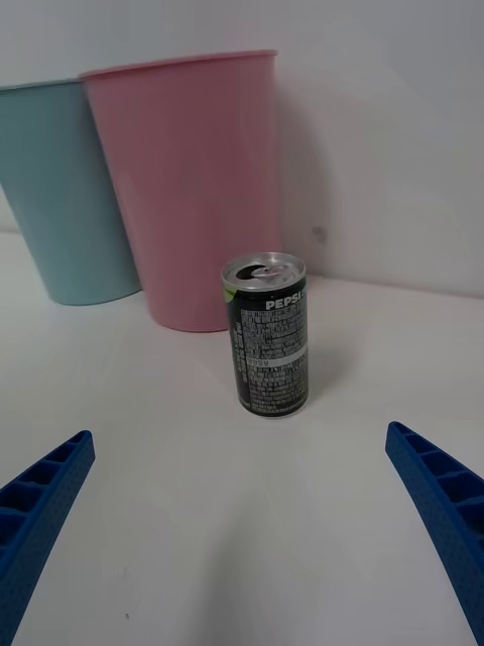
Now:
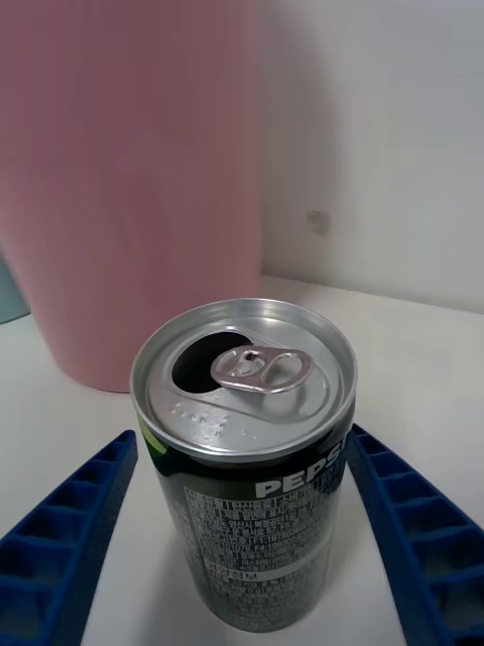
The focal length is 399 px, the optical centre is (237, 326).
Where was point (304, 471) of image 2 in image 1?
[282, 299]
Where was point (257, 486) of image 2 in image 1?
[266, 303]
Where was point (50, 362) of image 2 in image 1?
[150, 318]
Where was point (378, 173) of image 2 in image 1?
[354, 202]
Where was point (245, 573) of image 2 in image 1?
[263, 361]
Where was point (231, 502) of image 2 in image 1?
[257, 312]
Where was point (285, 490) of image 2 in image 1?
[276, 307]
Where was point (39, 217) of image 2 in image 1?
[164, 224]
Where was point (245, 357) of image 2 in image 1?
[264, 270]
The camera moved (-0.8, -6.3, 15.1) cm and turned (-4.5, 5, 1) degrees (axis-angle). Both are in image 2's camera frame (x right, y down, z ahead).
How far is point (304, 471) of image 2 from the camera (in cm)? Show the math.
Match in image 1: (282, 299)
Lens distortion: small
Corrected for the turn = (282, 299) rotated by (4.5, -5, -1) degrees = (246, 267)
Shift in y = 267 - 471 = -204 px
Pixels from centre = 267 - 326 = -59 px
Depth = (focal length * move down - pixels from centre * move ahead) / shift = (399 * (-6.3) - (-59) * 15.1) / (-204) = (-2513.7 - (-890.9)) / (-204) = -1622.8 / (-204) = 8.0 cm
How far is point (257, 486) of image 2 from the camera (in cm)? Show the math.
Match in image 1: (266, 303)
Lens distortion: small
Corrected for the turn = (266, 303) rotated by (4.5, -5, -1) degrees = (231, 271)
Shift in y = 271 - 486 = -215 px
Pixels from centre = 271 - 326 = -55 px
Depth = (focal length * move down - pixels from centre * move ahead) / shift = (399 * (-6.3) - (-55) * 15.1) / (-215) = (-2513.7 - (-830.5)) / (-215) = -1683.2 / (-215) = 7.8 cm
